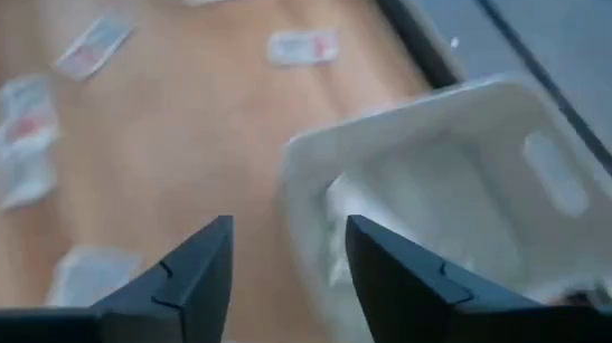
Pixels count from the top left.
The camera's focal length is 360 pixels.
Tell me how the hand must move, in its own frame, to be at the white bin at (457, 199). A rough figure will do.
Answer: The gripper should go 15 centimeters to the right, 7 centimeters down and 17 centimeters forward.
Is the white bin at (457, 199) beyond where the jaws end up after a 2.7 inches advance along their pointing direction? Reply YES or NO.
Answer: YES
